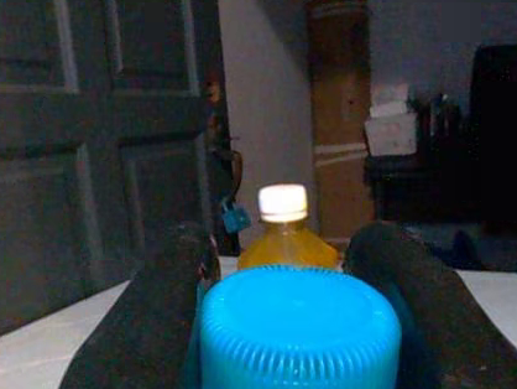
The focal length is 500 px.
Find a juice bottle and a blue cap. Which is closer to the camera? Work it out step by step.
Juice bottle: at (283, 227), depth ~ 31.1 cm
Blue cap: at (299, 357), depth ~ 6.2 cm
Depths: 6.2 < 31.1
Closer: blue cap
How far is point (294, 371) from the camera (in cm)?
6.2
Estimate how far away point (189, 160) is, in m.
1.058
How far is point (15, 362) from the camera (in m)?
0.576
